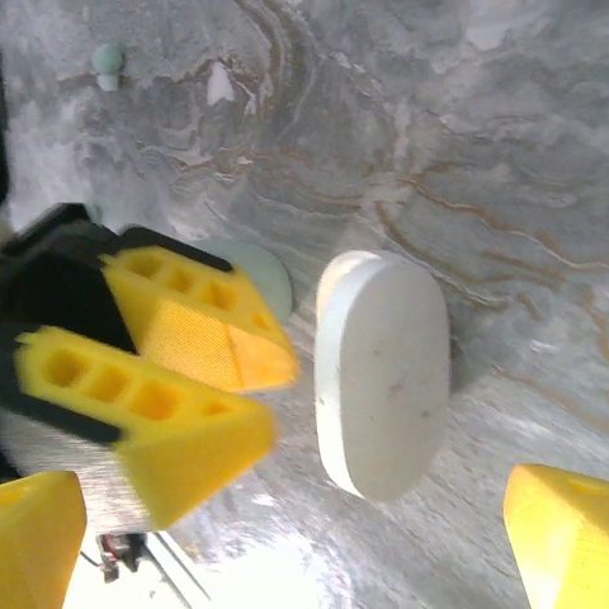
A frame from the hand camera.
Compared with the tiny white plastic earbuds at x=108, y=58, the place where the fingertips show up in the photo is lower.
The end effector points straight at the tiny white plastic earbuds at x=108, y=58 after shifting 0.105 m to the left and 0.080 m up.
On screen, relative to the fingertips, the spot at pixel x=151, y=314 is higher.
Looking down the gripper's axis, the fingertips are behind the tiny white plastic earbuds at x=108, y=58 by 0.249 m.
